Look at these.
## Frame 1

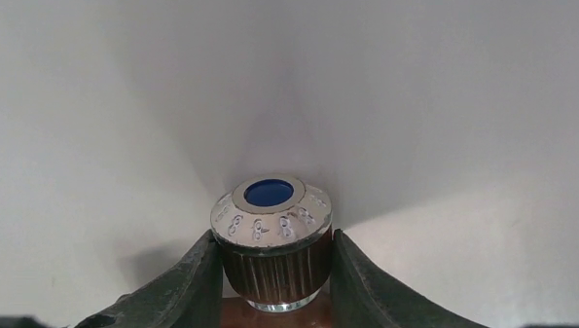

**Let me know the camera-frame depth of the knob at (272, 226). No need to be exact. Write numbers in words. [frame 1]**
twelve centimetres

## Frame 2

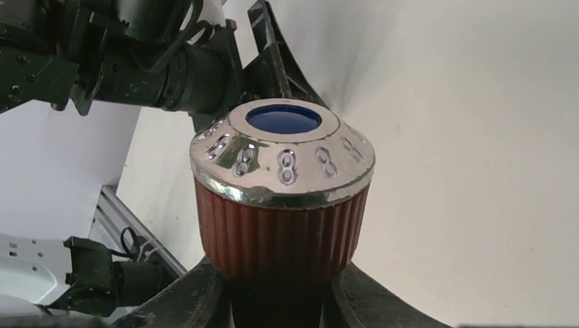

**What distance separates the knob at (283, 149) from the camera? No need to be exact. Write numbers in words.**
nine centimetres

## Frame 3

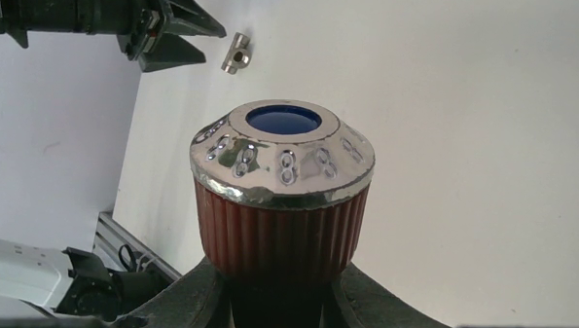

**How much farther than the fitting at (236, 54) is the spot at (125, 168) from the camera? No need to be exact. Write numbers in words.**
twenty-four centimetres

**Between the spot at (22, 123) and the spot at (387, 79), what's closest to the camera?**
the spot at (387, 79)

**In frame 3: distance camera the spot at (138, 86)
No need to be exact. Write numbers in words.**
eighty-five centimetres

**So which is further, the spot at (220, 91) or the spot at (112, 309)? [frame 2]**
the spot at (112, 309)

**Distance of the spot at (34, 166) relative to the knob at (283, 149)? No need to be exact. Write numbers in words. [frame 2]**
seventy-eight centimetres

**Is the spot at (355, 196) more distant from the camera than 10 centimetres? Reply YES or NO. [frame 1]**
YES

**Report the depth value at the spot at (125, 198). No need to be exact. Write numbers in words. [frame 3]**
seventy-eight centimetres

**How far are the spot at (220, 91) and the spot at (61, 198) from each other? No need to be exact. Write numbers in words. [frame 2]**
fifty-seven centimetres

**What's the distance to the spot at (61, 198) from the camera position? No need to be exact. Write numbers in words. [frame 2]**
seventy-seven centimetres

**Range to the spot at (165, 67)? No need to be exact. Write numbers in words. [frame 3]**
fifty-two centimetres

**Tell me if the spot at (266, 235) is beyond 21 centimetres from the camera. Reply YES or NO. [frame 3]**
NO

